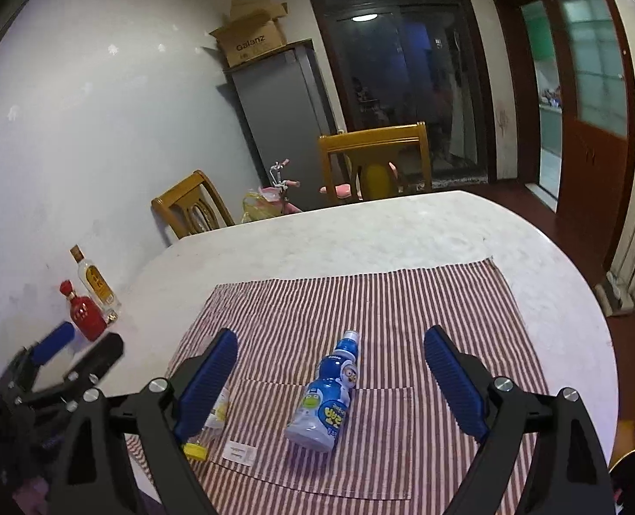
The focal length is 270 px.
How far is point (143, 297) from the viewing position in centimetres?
68.2

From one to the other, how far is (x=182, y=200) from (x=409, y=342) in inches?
45.90

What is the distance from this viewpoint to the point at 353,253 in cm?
57.2

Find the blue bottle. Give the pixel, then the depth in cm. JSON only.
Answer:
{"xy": [329, 398], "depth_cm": 26.2}

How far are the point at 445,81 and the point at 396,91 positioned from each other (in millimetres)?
550

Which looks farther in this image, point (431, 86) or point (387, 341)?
point (431, 86)

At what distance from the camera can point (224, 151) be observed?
157.7 centimetres

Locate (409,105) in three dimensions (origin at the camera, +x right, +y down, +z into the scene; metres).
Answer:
(0.895, -1.520, 2.222)

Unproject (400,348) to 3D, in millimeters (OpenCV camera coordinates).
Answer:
(115, 128, 346)

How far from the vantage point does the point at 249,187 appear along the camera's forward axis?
1.867m

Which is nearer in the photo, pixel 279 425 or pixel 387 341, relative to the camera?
pixel 279 425

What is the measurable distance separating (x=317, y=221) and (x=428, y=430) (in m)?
0.609

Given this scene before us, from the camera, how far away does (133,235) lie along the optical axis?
2.925 ft

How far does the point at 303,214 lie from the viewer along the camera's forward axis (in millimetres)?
823

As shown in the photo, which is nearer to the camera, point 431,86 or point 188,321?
point 188,321

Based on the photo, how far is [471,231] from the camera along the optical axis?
517 mm

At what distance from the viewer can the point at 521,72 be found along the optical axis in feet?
4.906

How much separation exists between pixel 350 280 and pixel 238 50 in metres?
1.878
